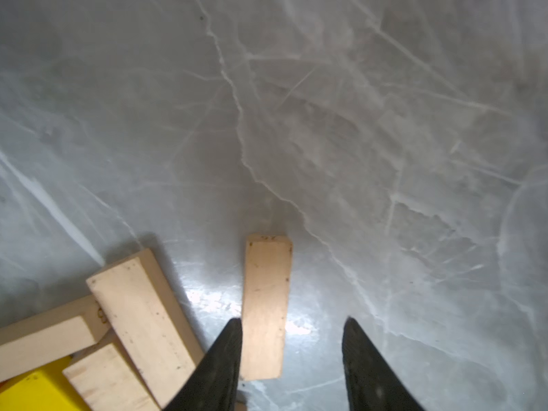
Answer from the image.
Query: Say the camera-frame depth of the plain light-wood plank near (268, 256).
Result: The camera is separated from the plain light-wood plank near (268, 256) by 12 cm.
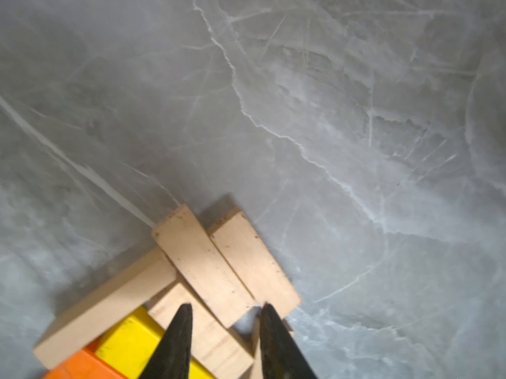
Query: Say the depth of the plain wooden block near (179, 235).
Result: The camera is separated from the plain wooden block near (179, 235) by 13 cm.
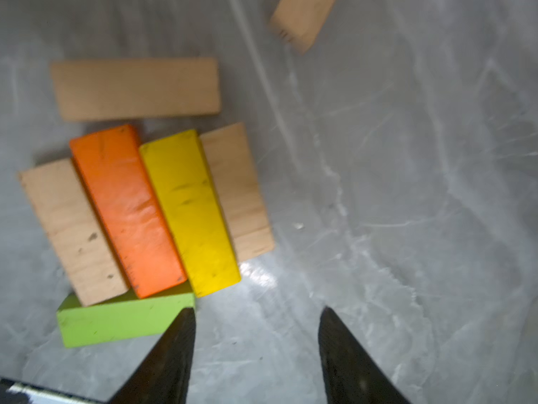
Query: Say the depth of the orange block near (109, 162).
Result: The camera is separated from the orange block near (109, 162) by 12 cm.
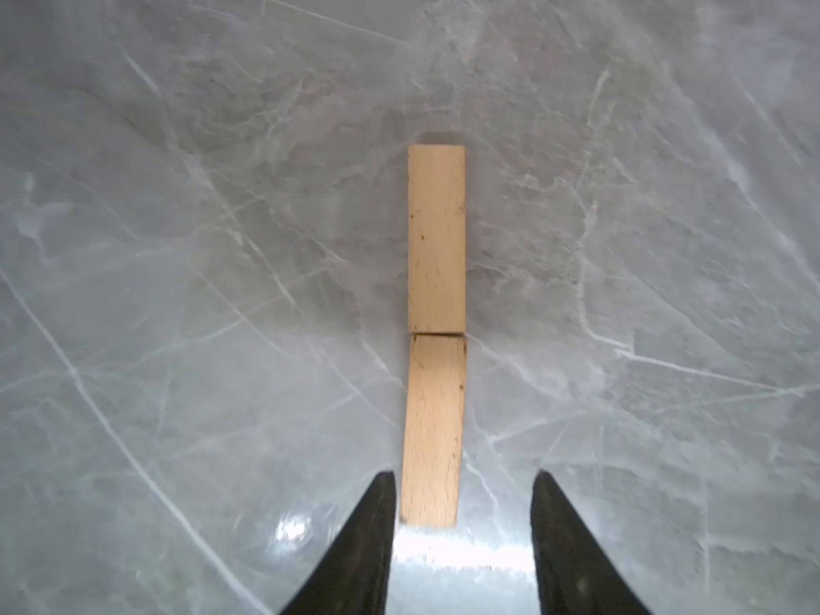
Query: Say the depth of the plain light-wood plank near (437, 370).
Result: The camera is separated from the plain light-wood plank near (437, 370) by 15 cm.
